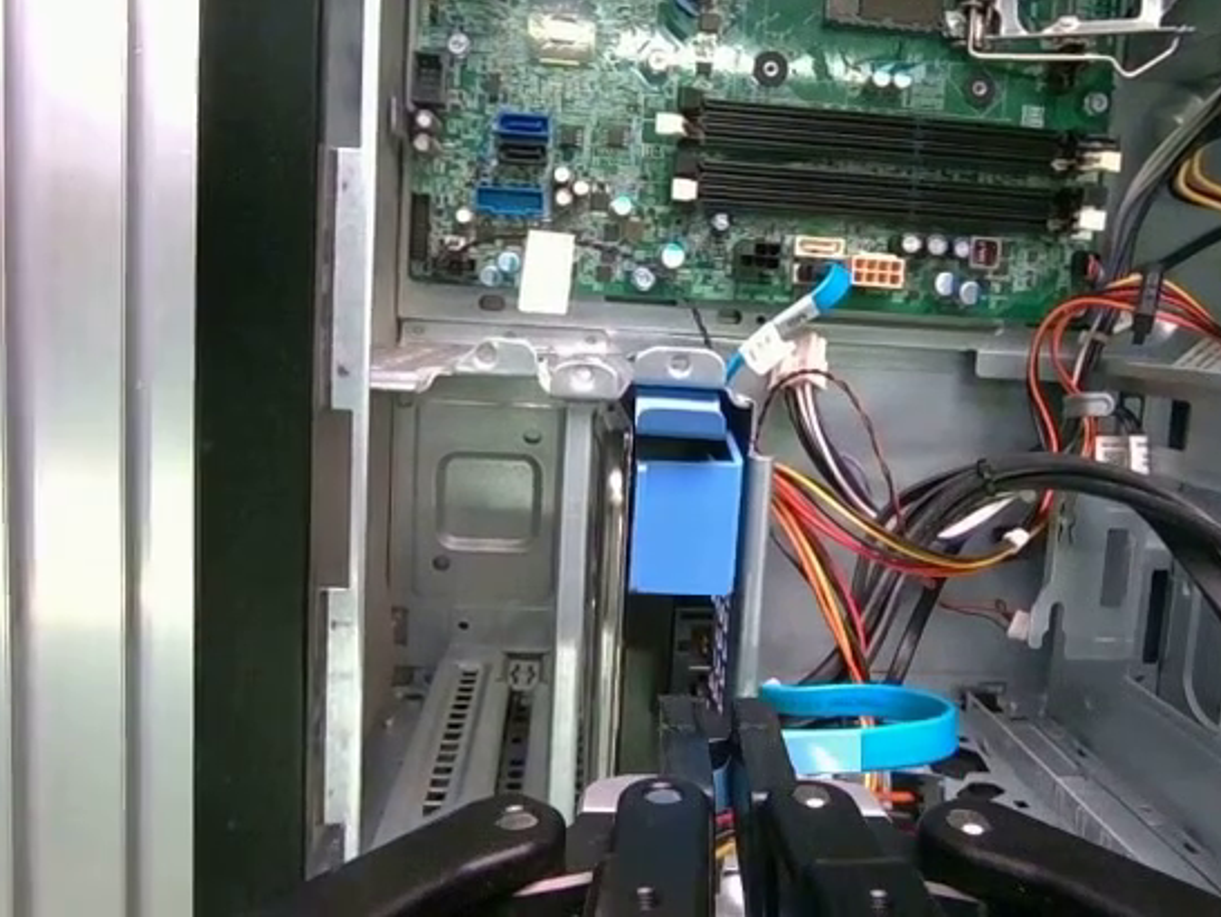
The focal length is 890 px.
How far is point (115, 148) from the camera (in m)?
0.302
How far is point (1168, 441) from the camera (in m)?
0.276
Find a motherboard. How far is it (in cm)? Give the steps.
Pixel: (692, 61)
Opposite edges: (413, 49), (1110, 84)
Size in the image = sqrt((1110 - 413)^2 + (84 - 49)^2) = 698 px
Physical size: about 24.1 cm
Distance from the camera = focal length * physical size / size in the image = 890 * 24.1 / 698 = 30.7 cm
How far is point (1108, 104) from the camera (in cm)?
31.0
